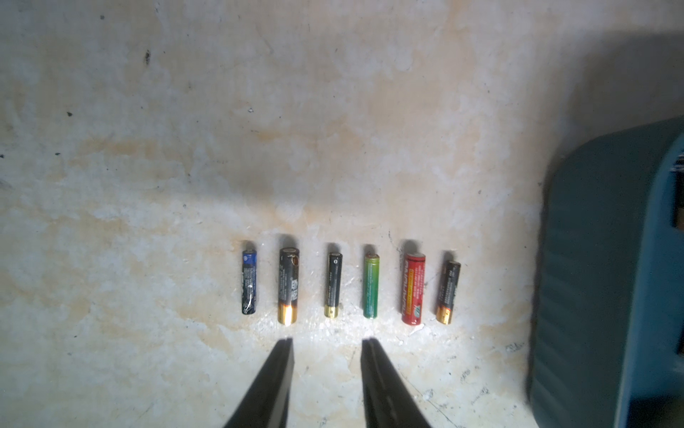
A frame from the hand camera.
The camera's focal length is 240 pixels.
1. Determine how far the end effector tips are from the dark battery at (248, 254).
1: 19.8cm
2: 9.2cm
2
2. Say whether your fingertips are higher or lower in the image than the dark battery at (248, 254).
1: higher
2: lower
2
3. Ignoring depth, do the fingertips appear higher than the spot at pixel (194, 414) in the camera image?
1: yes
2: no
1
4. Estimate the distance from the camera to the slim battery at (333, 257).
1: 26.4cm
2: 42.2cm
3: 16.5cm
3
